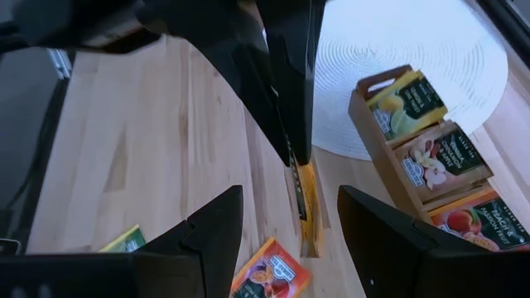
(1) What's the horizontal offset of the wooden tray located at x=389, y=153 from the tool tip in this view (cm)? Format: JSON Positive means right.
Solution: {"right_cm": 12.2}
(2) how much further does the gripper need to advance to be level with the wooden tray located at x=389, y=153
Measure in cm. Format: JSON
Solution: {"value_cm": 18.1}
